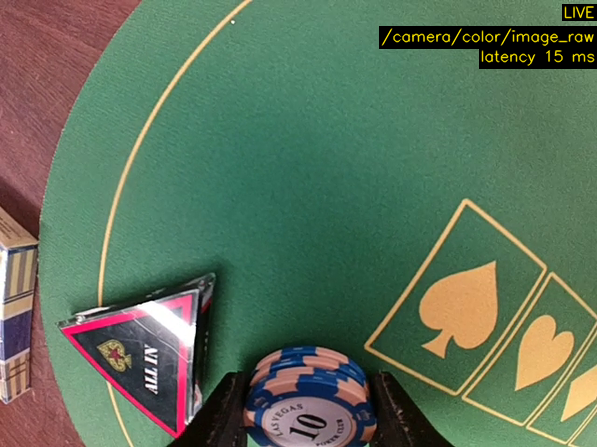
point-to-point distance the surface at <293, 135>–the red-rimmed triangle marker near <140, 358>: 0.085 m
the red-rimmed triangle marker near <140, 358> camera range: 0.086 m
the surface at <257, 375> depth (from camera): 0.084 m
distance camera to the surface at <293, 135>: 0.087 m
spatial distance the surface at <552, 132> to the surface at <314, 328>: 0.103 m
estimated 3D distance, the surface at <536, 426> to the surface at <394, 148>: 0.135 m
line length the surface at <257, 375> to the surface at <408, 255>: 0.056 m
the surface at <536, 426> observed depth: 0.092 m
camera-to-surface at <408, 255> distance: 0.088 m
